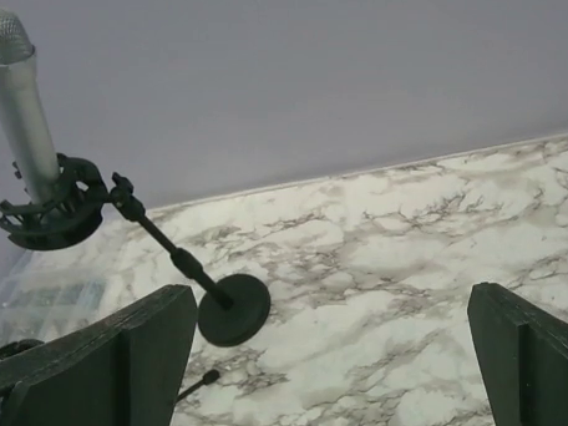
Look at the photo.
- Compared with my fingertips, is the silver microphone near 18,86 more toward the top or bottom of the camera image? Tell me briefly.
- The silver microphone near 18,86 is closer to the top edge than the fingertips.
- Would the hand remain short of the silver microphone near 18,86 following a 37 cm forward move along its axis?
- no
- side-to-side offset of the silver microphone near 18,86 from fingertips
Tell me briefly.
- 25.8 cm to the left, more or less.
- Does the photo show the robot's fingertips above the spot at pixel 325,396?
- Yes.
